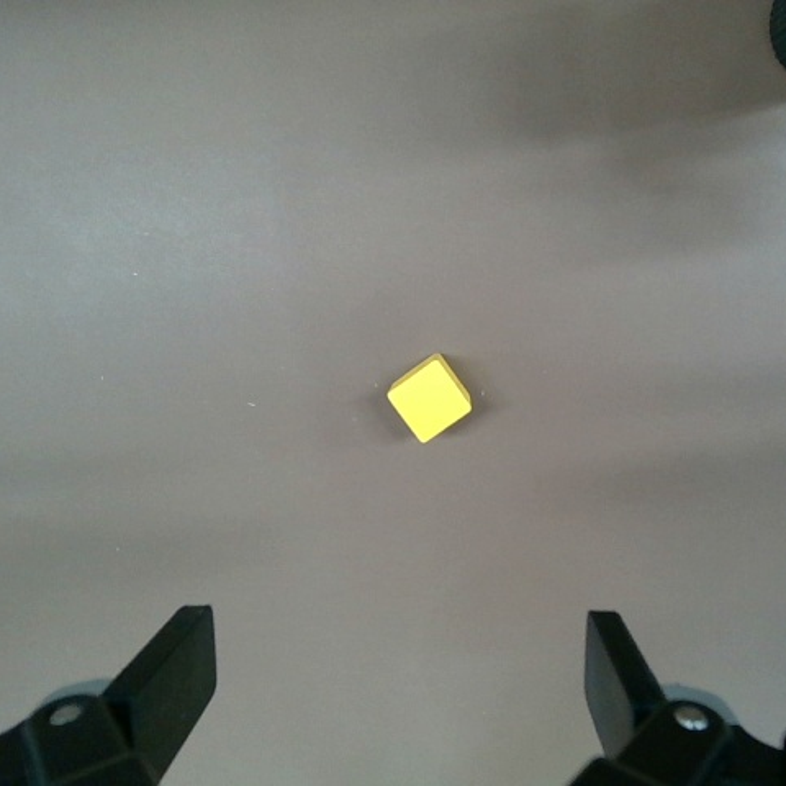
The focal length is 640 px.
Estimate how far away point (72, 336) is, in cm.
54.2
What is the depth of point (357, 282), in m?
0.530
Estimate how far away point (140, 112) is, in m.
0.508
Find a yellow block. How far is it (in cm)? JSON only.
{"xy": [431, 400], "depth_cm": 49.0}
